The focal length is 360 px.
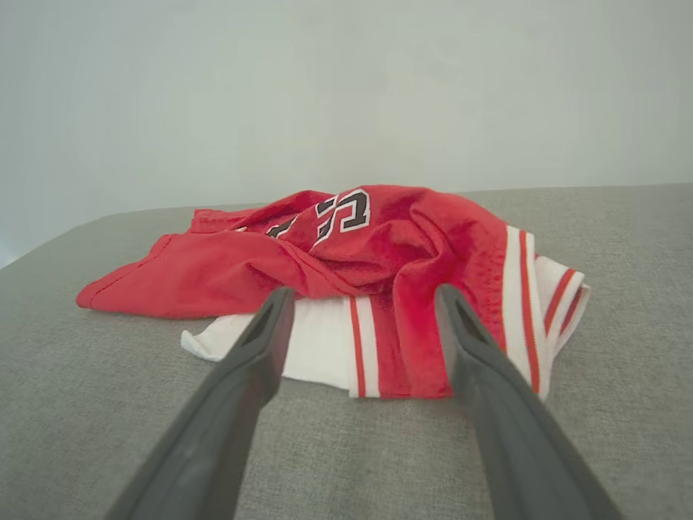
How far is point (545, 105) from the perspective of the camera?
47.0 centimetres

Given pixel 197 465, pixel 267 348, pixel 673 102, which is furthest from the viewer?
pixel 673 102

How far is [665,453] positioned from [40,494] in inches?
12.46

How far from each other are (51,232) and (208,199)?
19.88 inches

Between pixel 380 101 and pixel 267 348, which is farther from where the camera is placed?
pixel 380 101

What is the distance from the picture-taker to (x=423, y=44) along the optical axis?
1.601ft

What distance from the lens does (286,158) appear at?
631mm

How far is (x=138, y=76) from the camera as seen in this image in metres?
0.645

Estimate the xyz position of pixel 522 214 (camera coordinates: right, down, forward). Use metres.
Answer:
(0.166, -0.043, 0.318)

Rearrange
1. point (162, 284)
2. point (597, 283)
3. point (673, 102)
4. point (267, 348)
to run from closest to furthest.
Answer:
point (267, 348) < point (597, 283) < point (162, 284) < point (673, 102)

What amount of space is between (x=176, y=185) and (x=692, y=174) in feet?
2.837

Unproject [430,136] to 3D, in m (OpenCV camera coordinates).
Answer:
(0.130, -0.188, 0.539)

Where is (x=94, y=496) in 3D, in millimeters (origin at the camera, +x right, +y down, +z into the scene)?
(-133, 125, 181)

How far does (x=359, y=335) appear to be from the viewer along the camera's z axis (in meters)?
0.207

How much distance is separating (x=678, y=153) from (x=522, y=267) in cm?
49.8

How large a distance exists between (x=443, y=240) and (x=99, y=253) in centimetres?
44.3

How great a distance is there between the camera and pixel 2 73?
730mm

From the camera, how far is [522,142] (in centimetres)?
50.0

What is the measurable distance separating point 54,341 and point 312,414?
0.249 meters

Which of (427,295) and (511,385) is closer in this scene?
(511,385)

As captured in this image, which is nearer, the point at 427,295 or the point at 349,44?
the point at 427,295

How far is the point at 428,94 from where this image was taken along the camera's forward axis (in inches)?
20.25

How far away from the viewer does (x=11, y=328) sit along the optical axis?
1.102 ft
